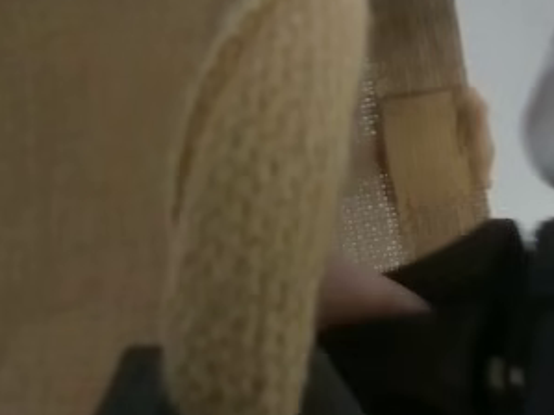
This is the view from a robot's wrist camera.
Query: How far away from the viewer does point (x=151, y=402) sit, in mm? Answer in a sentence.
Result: The distance between the lens and point (x=151, y=402) is 105 millimeters.
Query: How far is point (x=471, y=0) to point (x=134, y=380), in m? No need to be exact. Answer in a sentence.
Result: The real-world distance between point (x=471, y=0) and point (x=134, y=380) is approximately 0.41 meters.
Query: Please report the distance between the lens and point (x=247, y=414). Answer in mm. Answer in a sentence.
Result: Point (x=247, y=414) sits 94 millimeters from the camera.
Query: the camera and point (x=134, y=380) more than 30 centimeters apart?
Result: nope
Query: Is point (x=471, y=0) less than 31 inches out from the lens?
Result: yep
